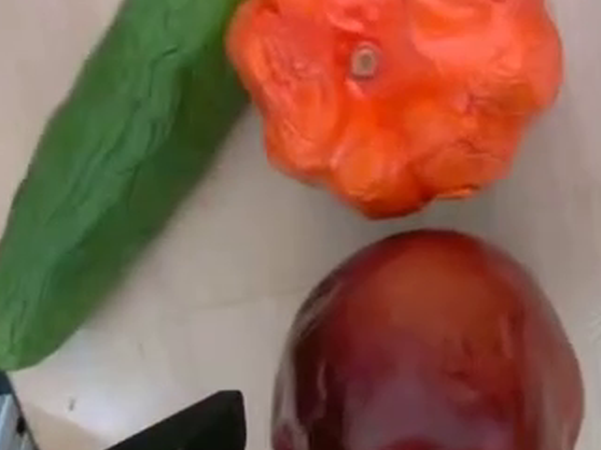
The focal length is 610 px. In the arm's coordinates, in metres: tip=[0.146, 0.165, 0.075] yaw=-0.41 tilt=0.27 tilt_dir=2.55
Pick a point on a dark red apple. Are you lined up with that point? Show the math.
Dark red apple: at (426, 409)
Spot straight below the gripper: (447, 412)
Gap right in the picture ~ -0.004 m
Gap up in the picture ~ 0.001 m
Picture right, in the arm's axes = (cos(yaw), sin(yaw)) = (cos(-0.41), sin(-0.41)) = (0.917, -0.399)
Picture up, in the arm's axes = (-sin(yaw), cos(yaw)) = (0.399, 0.917)
Move = gap right * picture right + gap up * picture up = -0.004 * (0.917, -0.399) + 0.001 * (0.399, 0.917) = (-0.003, 0.003) m
Goal = tip + move = (0.146, 0.165) + (-0.003, 0.003) = (0.143, 0.168) m
Distance to move = sqrt((-0.003)**2 + 0.003**2) = 0.004 m
Lined up (within 0.02 m)? 0.004 < 0.02, so yes
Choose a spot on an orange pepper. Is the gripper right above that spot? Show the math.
Orange pepper: at (396, 73)
Spot straight below the gripper: (447, 412)
Gap right in the picture ~ -0.017 m
Gap up in the picture ~ 0.059 m
Picture right, in the arm's axes = (cos(yaw), sin(yaw)) = (cos(-0.41), sin(-0.41)) = (0.917, -0.399)
Picture up, in the arm's axes = (-sin(yaw), cos(yaw)) = (0.399, 0.917)
Move = gap right * picture right + gap up * picture up = -0.017 * (0.917, -0.399) + 0.059 * (0.399, 0.917) = (0.008, 0.061) m
Goal = tip + move = (0.146, 0.165) + (0.008, 0.061) = (0.154, 0.226) m
Distance to move = sqrt(0.008**2 + 0.061**2) = 0.062 m
Lined up (within 0.02 m)? 0.062 >= 0.02, so no
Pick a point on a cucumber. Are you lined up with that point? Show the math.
Cucumber: at (96, 176)
Spot straight below the gripper: (447, 412)
Gap right in the picture ~ -0.111 m
Gap up in the picture ~ 0.035 m
Picture right, in the arm's axes = (cos(yaw), sin(yaw)) = (cos(-0.41), sin(-0.41)) = (0.917, -0.399)
Picture up, in the arm's axes = (-sin(yaw), cos(yaw)) = (0.399, 0.917)
Move = gap right * picture right + gap up * picture up = -0.111 * (0.917, -0.399) + 0.035 * (0.399, 0.917) = (-0.088, 0.076) m
Goal = tip + move = (0.146, 0.165) + (-0.088, 0.076) = (0.058, 0.241) m
Distance to move = sqrt((-0.088)**2 + 0.076**2) = 0.116 m
Lined up (within 0.02 m)? 0.116 >= 0.02, so no
